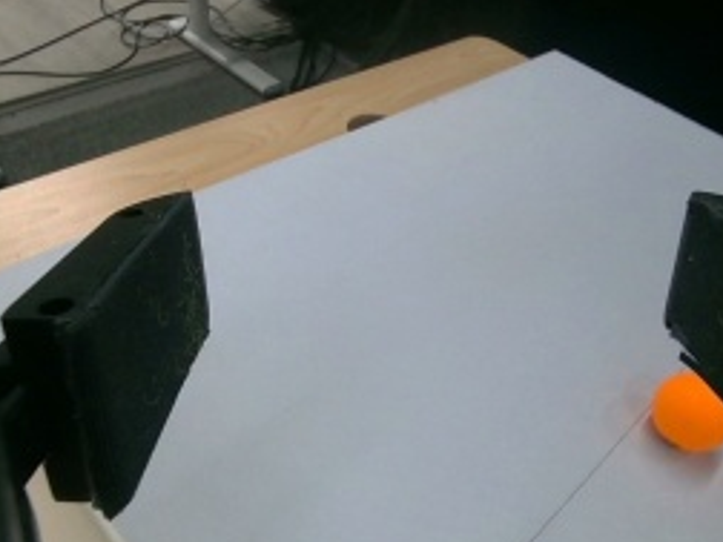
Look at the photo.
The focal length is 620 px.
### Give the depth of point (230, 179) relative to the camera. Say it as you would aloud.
Four hundred fifty millimetres

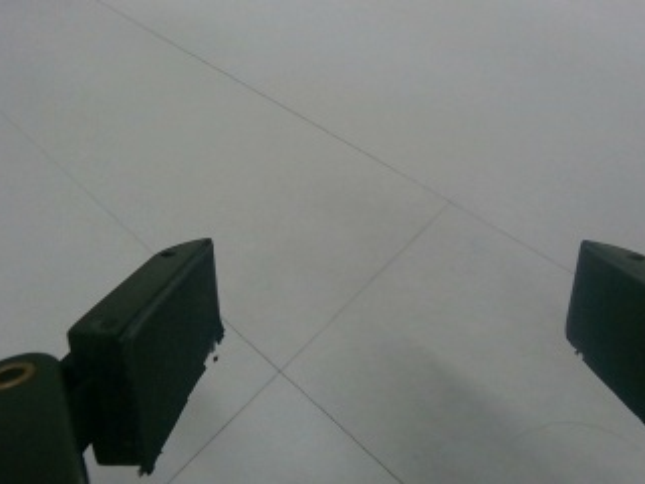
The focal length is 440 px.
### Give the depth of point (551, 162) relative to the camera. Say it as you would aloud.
One hundred eighty-three millimetres

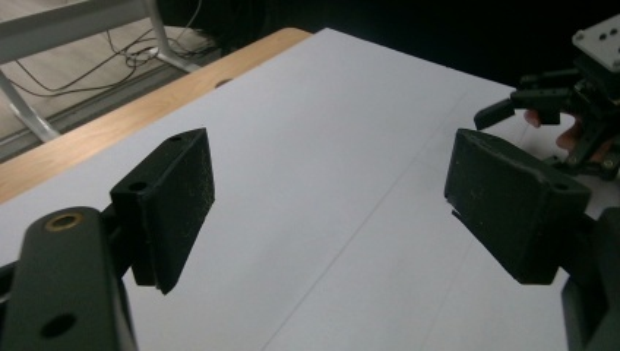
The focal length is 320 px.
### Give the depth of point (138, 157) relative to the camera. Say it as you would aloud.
Three hundred seventy-two millimetres

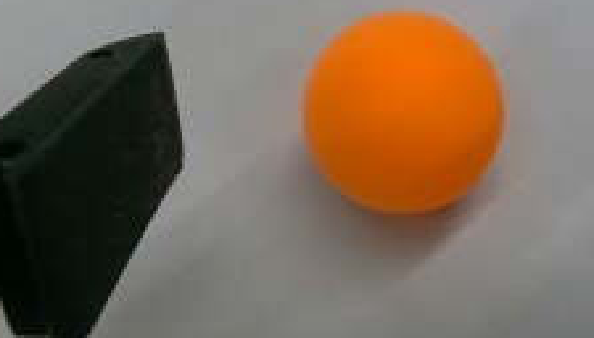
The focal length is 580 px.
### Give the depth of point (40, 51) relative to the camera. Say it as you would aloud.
One hundred forty-six millimetres

